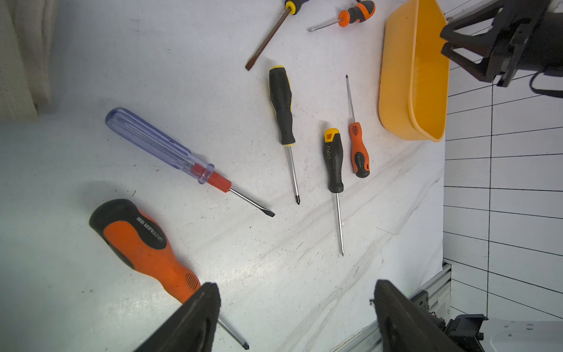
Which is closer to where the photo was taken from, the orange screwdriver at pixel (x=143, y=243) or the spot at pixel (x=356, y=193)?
the orange screwdriver at pixel (x=143, y=243)
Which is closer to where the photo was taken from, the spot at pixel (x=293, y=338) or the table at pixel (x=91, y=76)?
the table at pixel (x=91, y=76)
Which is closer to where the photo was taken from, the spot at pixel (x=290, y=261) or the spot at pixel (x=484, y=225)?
the spot at pixel (x=290, y=261)
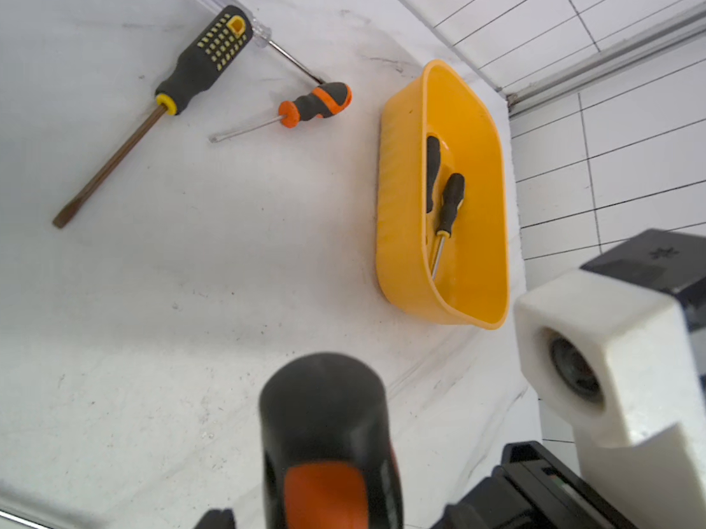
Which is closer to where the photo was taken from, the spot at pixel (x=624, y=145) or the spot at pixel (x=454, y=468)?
the spot at pixel (x=454, y=468)
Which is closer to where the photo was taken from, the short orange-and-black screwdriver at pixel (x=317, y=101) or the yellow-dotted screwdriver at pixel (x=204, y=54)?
the yellow-dotted screwdriver
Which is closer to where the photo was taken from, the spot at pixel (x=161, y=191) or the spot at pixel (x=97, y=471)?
the spot at pixel (x=97, y=471)
